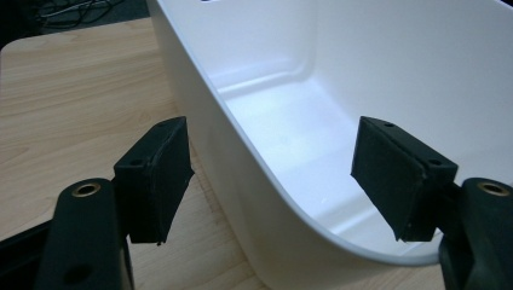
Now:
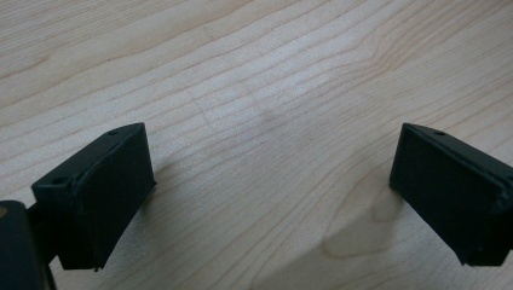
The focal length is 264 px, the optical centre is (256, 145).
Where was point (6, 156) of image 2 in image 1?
out of view
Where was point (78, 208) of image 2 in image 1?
on the gripper
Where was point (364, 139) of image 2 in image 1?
out of view
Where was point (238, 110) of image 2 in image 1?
out of view
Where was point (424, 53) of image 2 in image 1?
out of view
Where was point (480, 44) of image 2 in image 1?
out of view
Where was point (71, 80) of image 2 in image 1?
out of view
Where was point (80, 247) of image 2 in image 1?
on the gripper
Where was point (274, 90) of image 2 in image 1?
out of view
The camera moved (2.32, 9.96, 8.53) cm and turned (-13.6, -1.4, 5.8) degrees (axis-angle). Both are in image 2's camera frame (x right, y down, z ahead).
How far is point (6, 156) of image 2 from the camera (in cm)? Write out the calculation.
In image 1: out of view, so can't triangulate
Depth ≈ 10.0 cm
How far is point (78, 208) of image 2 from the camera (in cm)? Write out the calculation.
In image 1: it moves with the camera, so can't triangulate
Depth ≈ 5.7 cm
